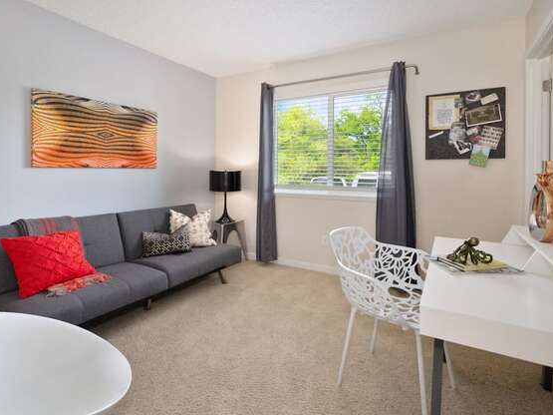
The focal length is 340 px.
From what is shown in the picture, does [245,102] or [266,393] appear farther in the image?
[245,102]

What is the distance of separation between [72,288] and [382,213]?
2793 millimetres

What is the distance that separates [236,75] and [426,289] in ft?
13.0

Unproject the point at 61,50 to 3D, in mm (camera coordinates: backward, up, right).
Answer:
(-2814, 1339, -1838)

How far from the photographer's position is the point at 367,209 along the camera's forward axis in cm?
370

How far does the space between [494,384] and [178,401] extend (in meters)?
1.76

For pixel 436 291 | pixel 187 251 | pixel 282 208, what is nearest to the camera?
pixel 436 291

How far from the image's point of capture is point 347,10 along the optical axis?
9.07ft

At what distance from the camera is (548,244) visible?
5.37 ft

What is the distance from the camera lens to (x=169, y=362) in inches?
82.8

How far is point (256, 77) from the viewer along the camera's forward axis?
14.3 ft

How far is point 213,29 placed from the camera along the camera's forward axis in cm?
311

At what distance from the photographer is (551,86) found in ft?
8.66

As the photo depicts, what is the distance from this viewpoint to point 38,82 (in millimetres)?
2675

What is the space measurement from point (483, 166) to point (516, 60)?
91cm

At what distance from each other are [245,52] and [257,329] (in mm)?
2883

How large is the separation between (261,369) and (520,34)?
3.40 metres

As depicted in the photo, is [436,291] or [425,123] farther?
[425,123]

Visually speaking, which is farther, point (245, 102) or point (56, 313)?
point (245, 102)

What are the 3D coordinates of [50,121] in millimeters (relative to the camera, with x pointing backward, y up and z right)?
(-2741, 717, -1883)

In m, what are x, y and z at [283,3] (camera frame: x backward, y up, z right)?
(-2.64, 1.60, 0.05)

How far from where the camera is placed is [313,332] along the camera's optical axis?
2541 millimetres

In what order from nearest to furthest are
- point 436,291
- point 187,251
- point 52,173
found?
1. point 436,291
2. point 52,173
3. point 187,251
